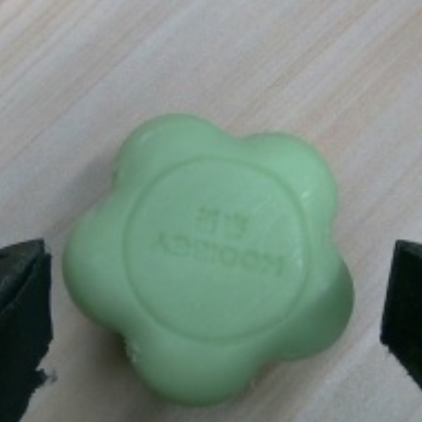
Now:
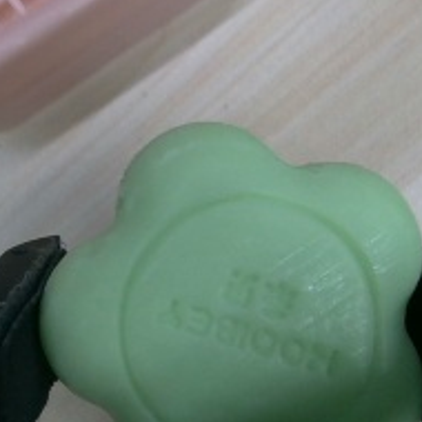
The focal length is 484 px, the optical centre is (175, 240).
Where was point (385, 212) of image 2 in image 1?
moved
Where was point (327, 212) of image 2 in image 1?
moved
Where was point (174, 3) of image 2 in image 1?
out of view
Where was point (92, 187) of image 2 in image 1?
out of view
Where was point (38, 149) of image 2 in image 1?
out of view
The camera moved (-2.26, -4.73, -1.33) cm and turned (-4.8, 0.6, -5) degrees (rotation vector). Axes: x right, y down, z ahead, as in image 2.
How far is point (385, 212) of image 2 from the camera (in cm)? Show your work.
Same point in image 1: it moved, so can't triangulate
Depth by eye ≈ 7.4 cm
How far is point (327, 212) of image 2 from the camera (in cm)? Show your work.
Same point in image 1: it moved, so can't triangulate
Depth by eye ≈ 7.2 cm
